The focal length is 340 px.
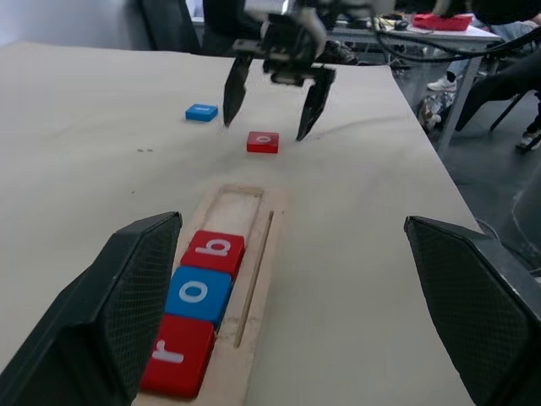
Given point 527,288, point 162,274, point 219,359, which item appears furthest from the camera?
point 219,359

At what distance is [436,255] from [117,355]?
0.077 m

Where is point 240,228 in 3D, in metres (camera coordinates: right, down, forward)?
(-0.020, 0.015, 0.225)

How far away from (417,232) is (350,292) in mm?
106

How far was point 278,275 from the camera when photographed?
0.212 m

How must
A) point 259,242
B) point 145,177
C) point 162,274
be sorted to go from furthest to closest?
point 145,177
point 259,242
point 162,274

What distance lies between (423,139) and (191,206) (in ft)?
0.927

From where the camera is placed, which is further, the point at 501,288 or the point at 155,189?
the point at 155,189

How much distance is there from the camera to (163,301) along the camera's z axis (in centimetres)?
8.8

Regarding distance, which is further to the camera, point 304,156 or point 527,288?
point 304,156

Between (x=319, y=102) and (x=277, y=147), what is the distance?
6.0 cm

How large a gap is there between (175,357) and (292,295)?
8.0cm

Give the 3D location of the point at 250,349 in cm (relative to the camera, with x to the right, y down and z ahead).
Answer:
(-0.9, 6.4, 14.7)

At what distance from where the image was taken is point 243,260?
19.3cm

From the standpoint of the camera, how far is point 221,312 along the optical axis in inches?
6.20

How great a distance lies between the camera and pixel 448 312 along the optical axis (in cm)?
7.9

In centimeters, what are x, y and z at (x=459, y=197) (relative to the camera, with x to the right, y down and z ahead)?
(16.4, -0.7, 28.7)

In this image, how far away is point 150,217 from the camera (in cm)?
9.2

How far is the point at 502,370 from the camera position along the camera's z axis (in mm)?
62

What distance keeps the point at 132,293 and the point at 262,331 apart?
0.124 m

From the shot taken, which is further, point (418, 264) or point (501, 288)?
point (418, 264)

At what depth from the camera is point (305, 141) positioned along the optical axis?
37.0cm

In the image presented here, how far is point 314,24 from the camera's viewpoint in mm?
276
